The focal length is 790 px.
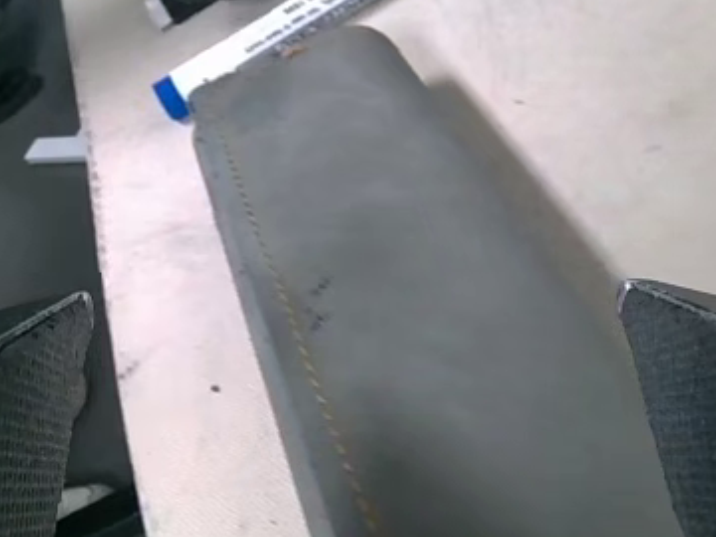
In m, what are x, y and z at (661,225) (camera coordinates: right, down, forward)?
(0.063, -0.009, 0.170)

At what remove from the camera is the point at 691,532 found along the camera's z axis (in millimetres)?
89

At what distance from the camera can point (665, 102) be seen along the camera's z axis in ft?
0.62

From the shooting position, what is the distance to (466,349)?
0.14m

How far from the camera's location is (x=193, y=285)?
0.21 m

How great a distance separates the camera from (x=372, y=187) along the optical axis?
16.5 cm

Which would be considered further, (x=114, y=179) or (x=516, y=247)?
(x=114, y=179)

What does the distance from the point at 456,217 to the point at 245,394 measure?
0.214 ft

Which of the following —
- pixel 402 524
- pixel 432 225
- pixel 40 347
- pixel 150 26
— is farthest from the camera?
pixel 150 26

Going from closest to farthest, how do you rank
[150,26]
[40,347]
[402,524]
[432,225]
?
[40,347] → [402,524] → [432,225] → [150,26]

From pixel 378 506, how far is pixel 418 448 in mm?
12

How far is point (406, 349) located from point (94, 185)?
14.9 cm

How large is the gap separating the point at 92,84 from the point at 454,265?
192mm

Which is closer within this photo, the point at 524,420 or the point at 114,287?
the point at 524,420

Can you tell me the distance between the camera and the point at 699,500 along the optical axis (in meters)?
0.09

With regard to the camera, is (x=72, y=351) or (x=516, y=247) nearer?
(x=72, y=351)

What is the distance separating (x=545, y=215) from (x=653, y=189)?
0.02 meters

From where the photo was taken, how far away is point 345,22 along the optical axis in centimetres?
25.1

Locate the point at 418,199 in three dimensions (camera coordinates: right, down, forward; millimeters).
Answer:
(12, -14, 160)

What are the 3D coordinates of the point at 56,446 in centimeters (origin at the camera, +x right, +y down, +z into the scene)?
(-3.4, 2.0, 8.5)

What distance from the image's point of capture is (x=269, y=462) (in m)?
0.17

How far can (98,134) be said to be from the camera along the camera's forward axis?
26.4 centimetres

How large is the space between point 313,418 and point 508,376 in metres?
0.03
